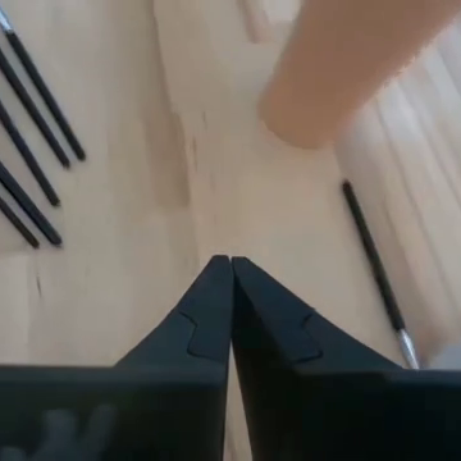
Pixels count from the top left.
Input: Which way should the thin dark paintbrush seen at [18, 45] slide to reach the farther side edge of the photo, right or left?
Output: Right
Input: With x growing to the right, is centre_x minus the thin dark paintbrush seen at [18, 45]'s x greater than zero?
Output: Yes
